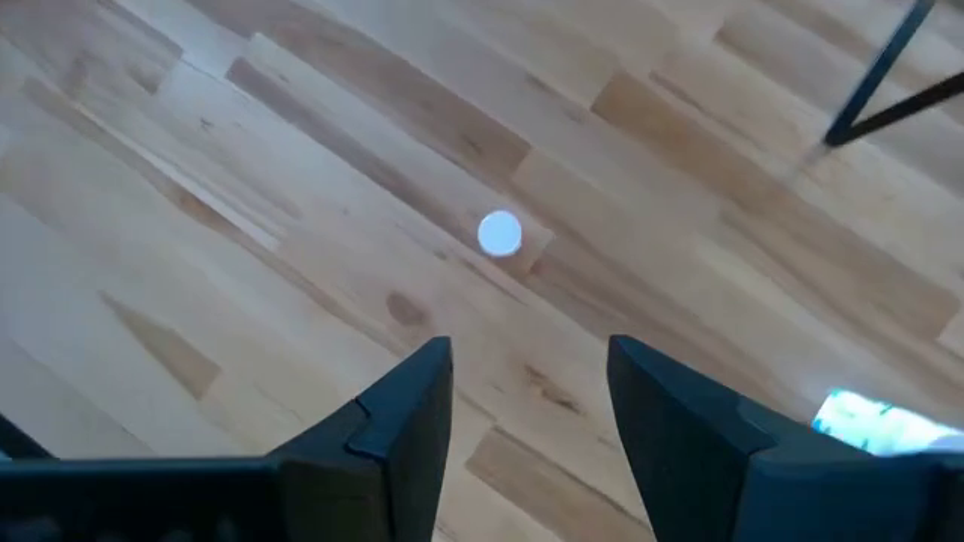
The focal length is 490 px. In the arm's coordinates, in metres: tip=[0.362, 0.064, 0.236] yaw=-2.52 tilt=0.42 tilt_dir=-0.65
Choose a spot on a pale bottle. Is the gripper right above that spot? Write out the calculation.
Pale bottle: at (883, 422)
Going straight down, the gripper lands at: (548, 313)
Error right in the image ≈ 0.194 m
Error up in the image ≈ -0.060 m
Image right, in the arm's axes = (cos(yaw), sin(yaw)) = (cos(-2.52), sin(-2.52)) = (-0.813, -0.582)
Image up, in the arm's axes = (-sin(yaw), cos(yaw)) = (0.582, -0.813)
Move = error right × image right + error up × image up = 0.194 × (-0.813, -0.582) + (-0.060) × (0.582, -0.813) = (-0.193, -0.064) m
Target = tip + move = (0.362, 0.064) + (-0.193, -0.064) = (0.169, 0.000) m
Distance to move = √((-0.193)² + (-0.064)²) = 0.203 m
Lined up (within 0.02 m)? 0.203 ≥ 0.02, so no
